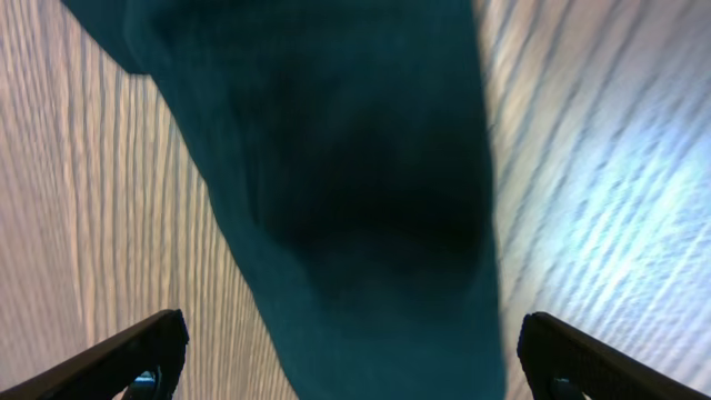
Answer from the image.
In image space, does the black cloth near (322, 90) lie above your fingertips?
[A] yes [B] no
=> A
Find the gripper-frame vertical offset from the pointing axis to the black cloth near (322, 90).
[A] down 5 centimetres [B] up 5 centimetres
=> B
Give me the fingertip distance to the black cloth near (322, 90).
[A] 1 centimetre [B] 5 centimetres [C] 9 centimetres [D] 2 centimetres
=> C
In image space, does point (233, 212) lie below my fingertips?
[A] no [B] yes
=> A
